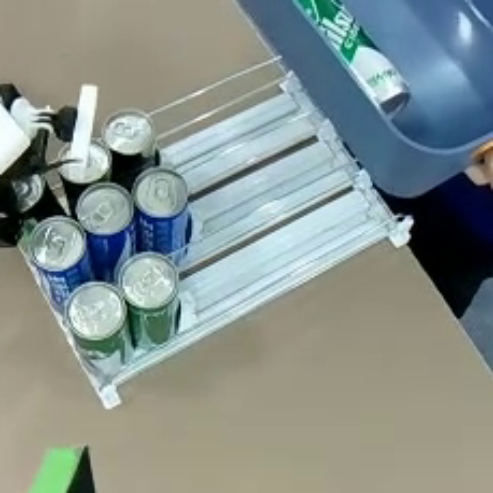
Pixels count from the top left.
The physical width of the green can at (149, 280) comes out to 46 mm.
